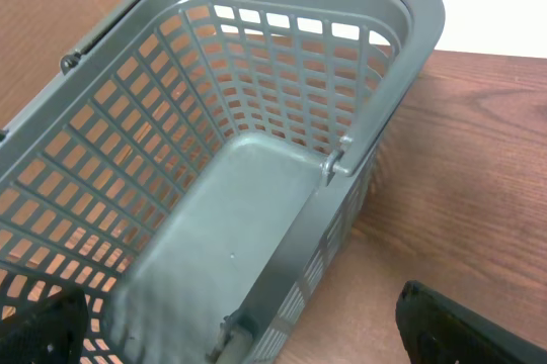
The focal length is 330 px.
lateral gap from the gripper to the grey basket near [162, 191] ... 4.4 inches to the left
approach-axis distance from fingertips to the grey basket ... 13.5 inches
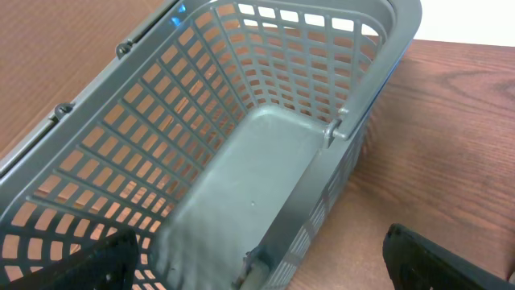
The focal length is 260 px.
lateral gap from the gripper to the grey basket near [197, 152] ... 4.3 inches to the left
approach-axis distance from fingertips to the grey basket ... 13.4 inches
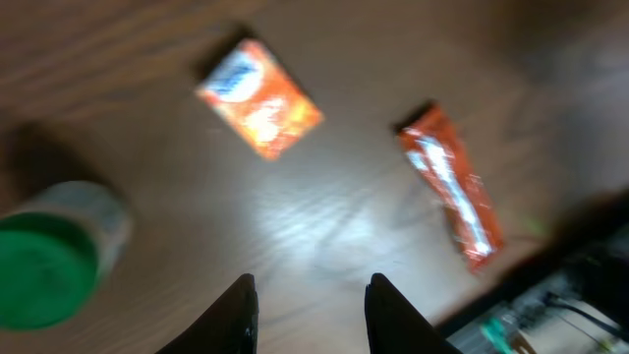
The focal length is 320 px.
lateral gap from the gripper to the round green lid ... 6.1 inches to the left
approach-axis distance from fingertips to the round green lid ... 2.7 inches
